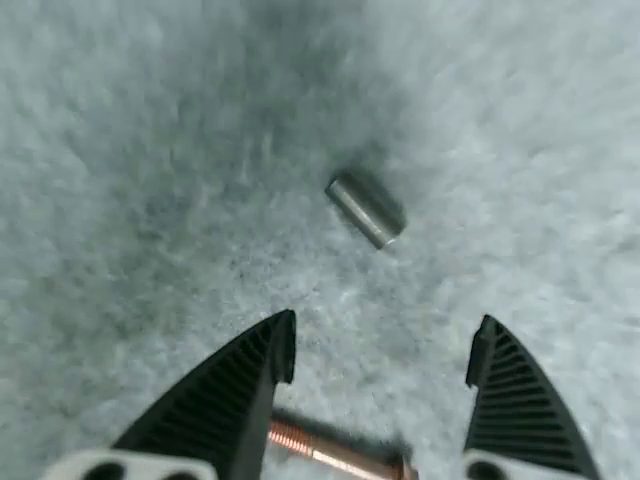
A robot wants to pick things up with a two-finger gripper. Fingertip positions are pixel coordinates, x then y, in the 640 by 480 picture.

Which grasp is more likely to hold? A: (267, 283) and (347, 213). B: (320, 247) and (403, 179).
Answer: B

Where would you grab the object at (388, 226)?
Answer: [[331, 239], [390, 184]]

